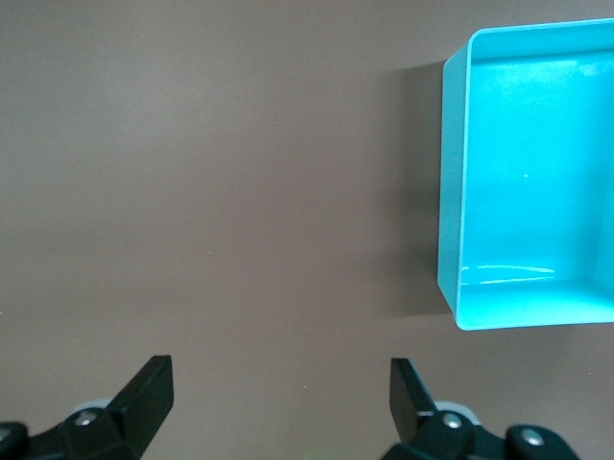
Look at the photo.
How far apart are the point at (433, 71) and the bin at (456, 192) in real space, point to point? 15.4 centimetres
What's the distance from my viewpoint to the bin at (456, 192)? 42.6 centimetres
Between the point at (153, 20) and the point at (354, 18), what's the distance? 24.0 centimetres
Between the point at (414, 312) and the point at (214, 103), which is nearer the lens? the point at (214, 103)
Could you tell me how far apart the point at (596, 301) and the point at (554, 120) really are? 23.3 centimetres
